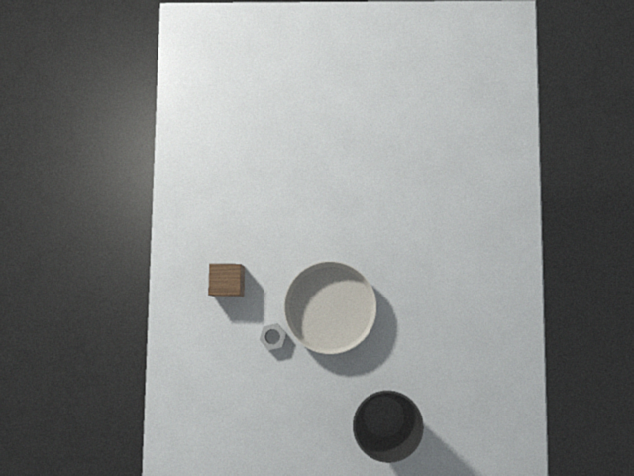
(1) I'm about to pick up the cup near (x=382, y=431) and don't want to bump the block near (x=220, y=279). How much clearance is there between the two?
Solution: 8.2 inches
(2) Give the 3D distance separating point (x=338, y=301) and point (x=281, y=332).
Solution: 3.4 inches
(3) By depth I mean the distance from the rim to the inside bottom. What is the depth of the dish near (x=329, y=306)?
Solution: 1.2 inches
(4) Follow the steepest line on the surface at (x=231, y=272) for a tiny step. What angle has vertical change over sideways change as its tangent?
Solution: 0°
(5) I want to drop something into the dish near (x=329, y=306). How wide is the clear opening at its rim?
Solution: 4.7 inches
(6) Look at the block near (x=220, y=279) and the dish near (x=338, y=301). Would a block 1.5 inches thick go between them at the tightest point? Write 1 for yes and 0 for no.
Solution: 1
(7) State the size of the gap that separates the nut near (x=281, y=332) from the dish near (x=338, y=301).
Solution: 0.3 inches
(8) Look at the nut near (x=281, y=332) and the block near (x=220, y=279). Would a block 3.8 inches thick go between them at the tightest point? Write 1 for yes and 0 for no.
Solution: 0
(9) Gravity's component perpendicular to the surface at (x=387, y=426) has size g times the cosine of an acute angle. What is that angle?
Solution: 0°
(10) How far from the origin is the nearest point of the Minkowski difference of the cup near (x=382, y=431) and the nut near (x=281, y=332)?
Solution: 5.1 inches
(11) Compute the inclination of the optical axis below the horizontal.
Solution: 82°
